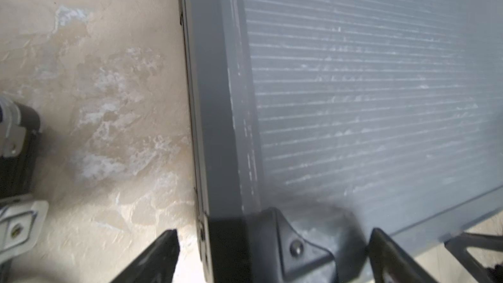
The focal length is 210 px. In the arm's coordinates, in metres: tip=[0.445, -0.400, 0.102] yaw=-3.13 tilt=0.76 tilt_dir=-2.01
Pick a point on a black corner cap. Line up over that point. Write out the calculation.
Black corner cap: pixel (295, 249)
Spot straight below the gripper: (273, 237)
Error right in the picture: about -0.001 m
Error up in the picture: about 0.003 m
Picture right, in the arm's axes = (cos(yaw), sin(yaw)) = (cos(-3.13), sin(-3.13)) = (-1.000, -0.012)
Picture up, in the arm's axes = (-sin(yaw), cos(yaw)) = (0.012, -1.000)
Move = error right * picture right + error up * picture up = -0.001 * (-1.000, -0.012) + 0.003 * (0.012, -1.000) = (0.001, -0.003) m
New position = tip + move = (0.445, -0.400) + (0.001, -0.003) = (0.446, -0.403) m
Length of the move = sqrt(0.001^2 + (-0.003)^2) = 0.003 m
Lined up before moving (within 0.02 m)? 0.003 < 0.02, so yes
